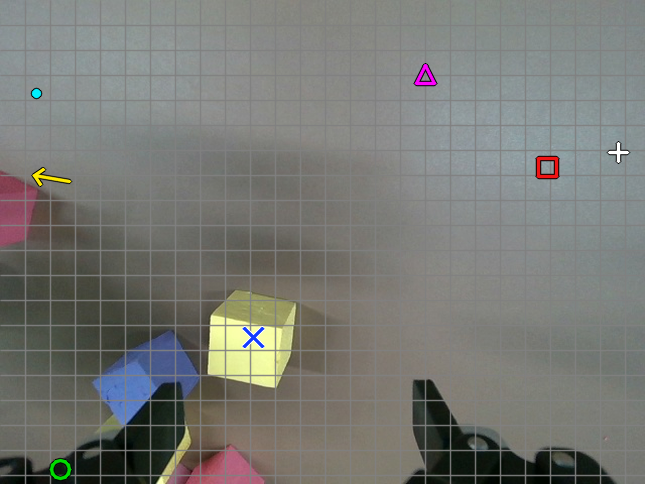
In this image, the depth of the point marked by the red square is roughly 31.7 centimeters.
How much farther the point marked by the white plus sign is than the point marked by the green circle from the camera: 20.7 centimeters.
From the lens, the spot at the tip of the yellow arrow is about 38.7 centimeters away.
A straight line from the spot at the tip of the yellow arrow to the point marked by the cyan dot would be 8.0 centimeters long.
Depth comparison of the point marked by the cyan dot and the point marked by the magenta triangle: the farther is the point marked by the cyan dot.
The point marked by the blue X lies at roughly 32.7 centimeters from the camera.
